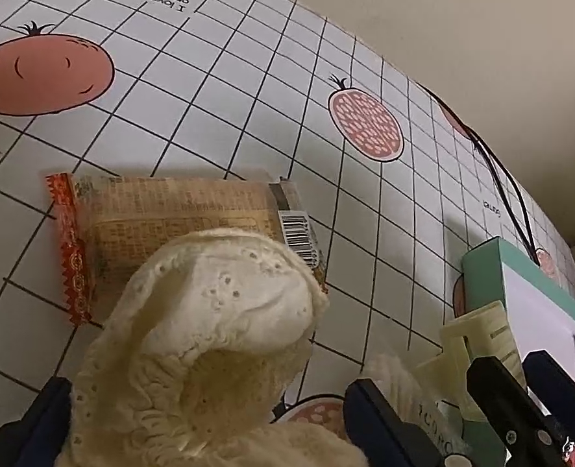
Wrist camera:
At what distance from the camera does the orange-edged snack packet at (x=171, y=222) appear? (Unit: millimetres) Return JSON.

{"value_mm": 125}

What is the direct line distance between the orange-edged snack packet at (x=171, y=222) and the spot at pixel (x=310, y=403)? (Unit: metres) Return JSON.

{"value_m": 0.089}

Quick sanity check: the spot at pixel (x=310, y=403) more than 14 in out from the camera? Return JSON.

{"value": false}

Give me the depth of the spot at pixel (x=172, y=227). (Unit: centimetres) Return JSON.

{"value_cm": 12.4}

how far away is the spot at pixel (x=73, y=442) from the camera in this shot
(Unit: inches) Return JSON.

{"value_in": 2.8}

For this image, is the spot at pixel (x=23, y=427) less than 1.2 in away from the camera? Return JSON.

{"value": false}

